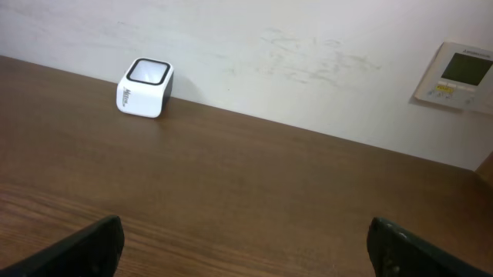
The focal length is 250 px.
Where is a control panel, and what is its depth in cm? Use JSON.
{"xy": [460, 75], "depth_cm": 52.7}
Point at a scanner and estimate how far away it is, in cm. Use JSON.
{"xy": [145, 88], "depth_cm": 49.7}
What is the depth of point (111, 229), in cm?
8.7
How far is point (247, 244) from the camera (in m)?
0.299
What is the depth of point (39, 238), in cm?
25.3
